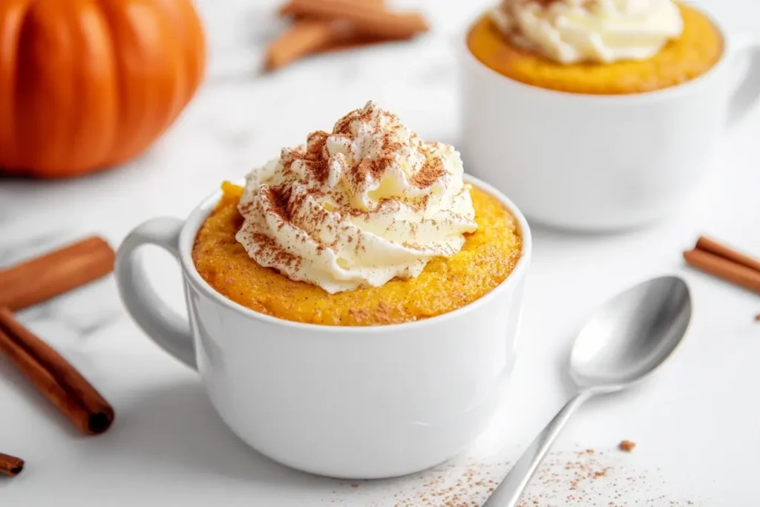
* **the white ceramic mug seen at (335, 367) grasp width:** 10 cm
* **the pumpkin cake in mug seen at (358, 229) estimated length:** 9 cm
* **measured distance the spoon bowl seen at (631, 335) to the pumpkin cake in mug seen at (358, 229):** 11 cm
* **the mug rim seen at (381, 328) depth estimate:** 35 cm
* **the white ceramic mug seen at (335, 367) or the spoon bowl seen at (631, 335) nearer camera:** the white ceramic mug
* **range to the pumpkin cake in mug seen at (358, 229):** 36 cm
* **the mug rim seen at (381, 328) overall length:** 9 cm
